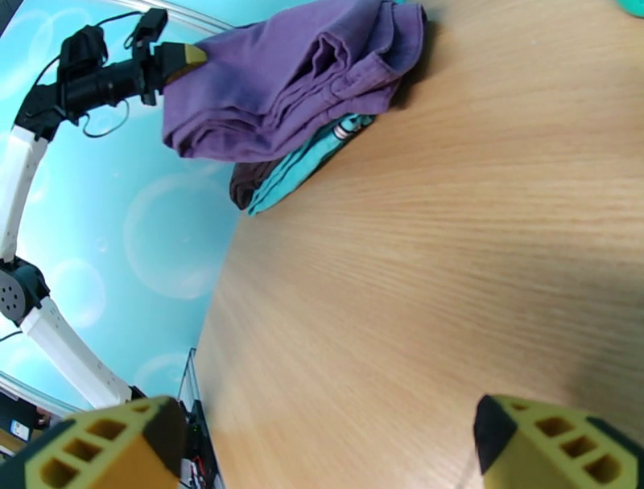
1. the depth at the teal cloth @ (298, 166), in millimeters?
Around 378 millimeters
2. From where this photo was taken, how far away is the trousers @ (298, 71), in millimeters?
Around 300 millimeters
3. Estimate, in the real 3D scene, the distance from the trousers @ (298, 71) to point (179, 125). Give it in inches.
Around 6.1 inches
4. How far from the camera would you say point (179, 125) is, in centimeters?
Around 34.7 centimeters
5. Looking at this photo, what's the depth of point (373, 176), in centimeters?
Around 26.9 centimeters
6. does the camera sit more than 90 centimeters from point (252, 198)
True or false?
False
